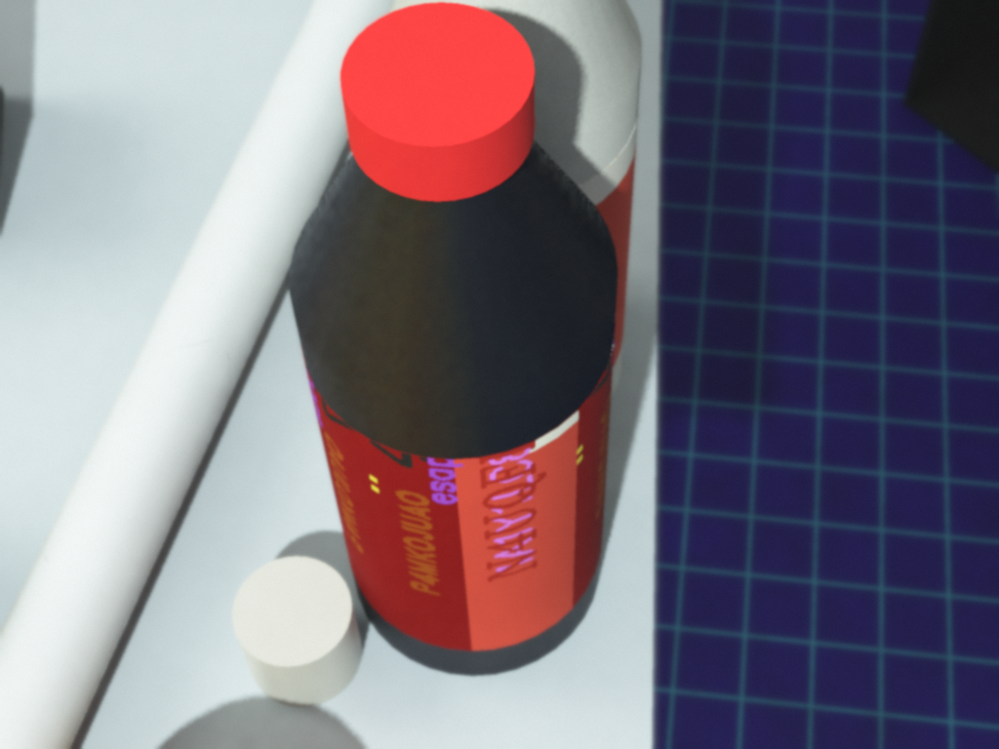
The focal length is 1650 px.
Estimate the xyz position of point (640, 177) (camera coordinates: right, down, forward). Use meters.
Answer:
(0.039, -0.055, 0.459)

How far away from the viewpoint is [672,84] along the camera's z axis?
1725mm

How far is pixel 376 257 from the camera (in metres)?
0.270

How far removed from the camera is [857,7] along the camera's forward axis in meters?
1.778

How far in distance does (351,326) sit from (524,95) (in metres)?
0.053

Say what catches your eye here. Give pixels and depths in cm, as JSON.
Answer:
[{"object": "bottle", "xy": [459, 347], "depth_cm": 27.5}]

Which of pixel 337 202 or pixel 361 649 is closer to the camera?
pixel 337 202

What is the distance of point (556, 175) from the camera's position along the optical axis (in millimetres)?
281

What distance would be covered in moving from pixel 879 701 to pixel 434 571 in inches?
43.04

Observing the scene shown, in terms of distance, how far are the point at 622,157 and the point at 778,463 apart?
116.7cm

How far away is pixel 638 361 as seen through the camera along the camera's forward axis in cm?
42.6

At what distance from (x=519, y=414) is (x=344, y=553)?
0.124m

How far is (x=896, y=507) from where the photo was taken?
4.757 feet

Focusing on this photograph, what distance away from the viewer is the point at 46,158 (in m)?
0.468

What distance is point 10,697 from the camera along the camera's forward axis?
0.353m

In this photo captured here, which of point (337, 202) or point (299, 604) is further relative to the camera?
point (299, 604)

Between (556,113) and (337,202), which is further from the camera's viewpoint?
(556,113)

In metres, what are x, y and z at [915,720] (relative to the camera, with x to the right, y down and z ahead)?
(0.340, 0.282, 1.345)
